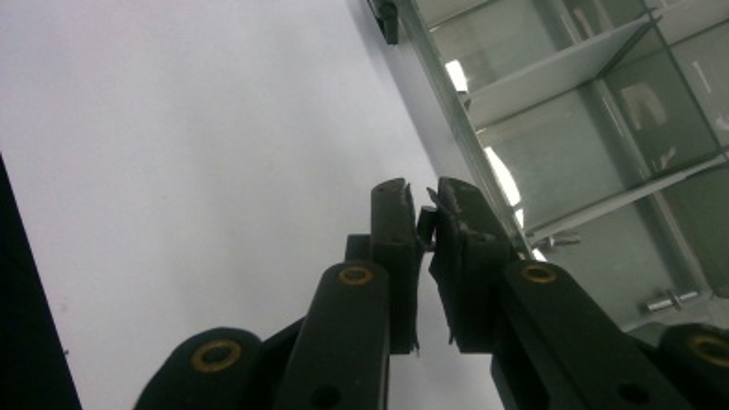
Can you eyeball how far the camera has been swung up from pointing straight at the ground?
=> Approximately 12 degrees
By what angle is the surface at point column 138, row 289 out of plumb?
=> Approximately 90 degrees
